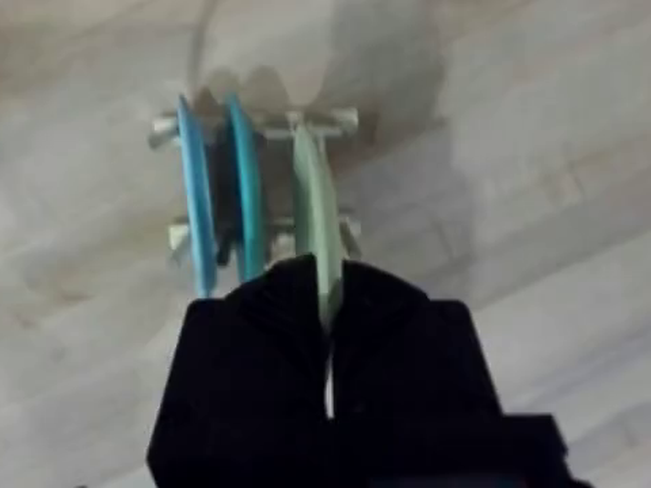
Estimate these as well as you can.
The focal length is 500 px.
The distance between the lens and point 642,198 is 36.0 cm.
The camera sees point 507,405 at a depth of 39.9 cm.
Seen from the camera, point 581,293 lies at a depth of 37.6 cm.
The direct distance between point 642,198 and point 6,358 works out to 47.0 cm.
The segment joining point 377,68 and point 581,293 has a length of 22.7 cm.
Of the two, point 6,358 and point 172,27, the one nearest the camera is point 172,27.
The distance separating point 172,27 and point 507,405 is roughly 36.8 cm.
